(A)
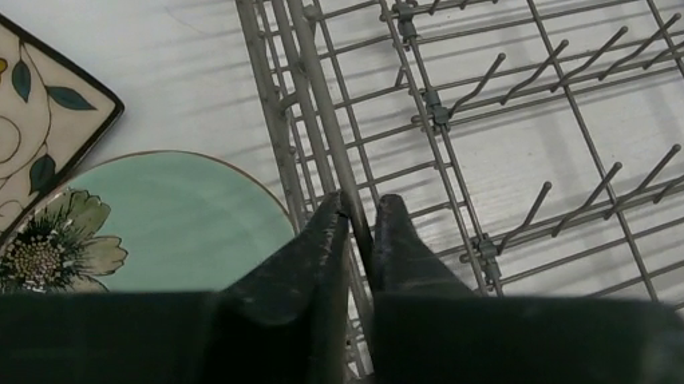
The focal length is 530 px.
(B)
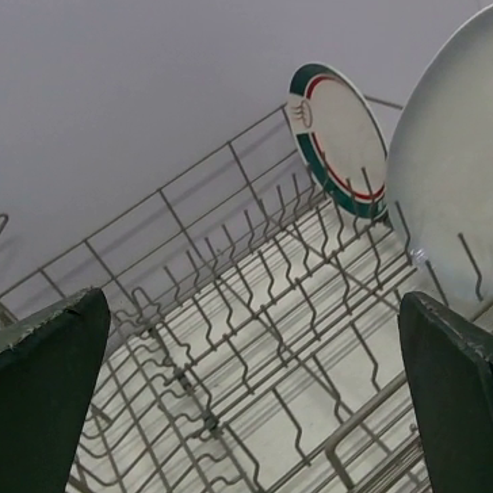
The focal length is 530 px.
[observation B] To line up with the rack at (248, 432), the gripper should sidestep left.
